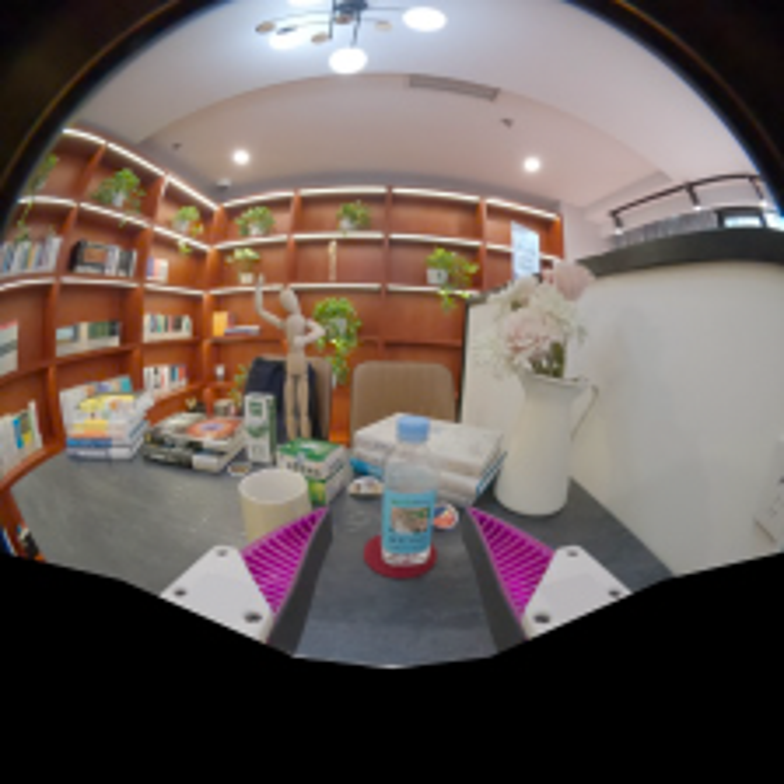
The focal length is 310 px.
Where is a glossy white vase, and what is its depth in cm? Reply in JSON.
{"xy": [533, 481], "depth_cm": 39.5}
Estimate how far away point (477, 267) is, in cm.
230.8
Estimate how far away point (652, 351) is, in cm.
30.7
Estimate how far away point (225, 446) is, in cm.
51.3
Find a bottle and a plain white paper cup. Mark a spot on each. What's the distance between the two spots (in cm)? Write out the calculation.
Bottle: pixel (411, 519), depth: about 25.9 cm
Plain white paper cup: pixel (274, 509), depth: about 28.0 cm
Gap in the image plane: about 13.8 cm
Depth gap = 28.0 - 25.9 = 2.1 cm
Total distance = sqrt(gap in the image plane^2 + depth gap^2) = sqrt(13.8^2 + 2.1^2) = 14.0 cm
